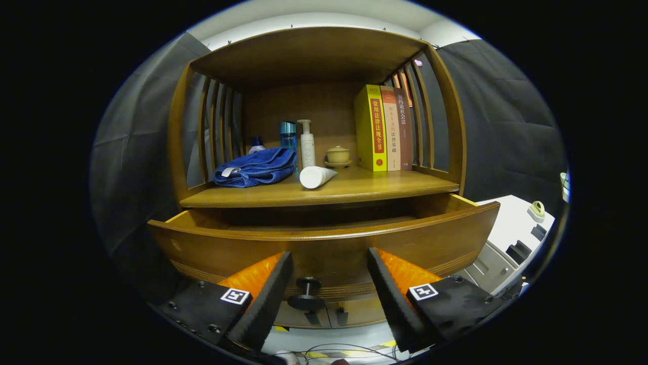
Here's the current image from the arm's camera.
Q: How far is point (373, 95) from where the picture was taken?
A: 371 mm
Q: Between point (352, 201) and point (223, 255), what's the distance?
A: 188 mm
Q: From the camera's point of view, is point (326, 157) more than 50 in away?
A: nope
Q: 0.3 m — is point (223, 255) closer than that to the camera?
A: yep
